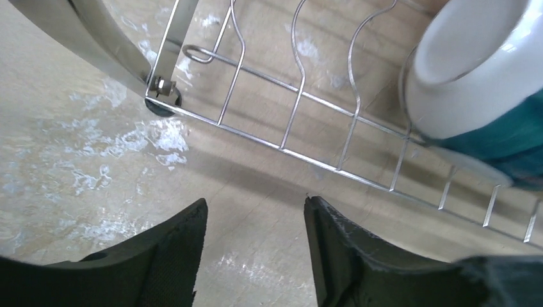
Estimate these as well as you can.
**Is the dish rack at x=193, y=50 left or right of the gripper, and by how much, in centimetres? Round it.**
5 to the left

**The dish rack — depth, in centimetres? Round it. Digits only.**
19

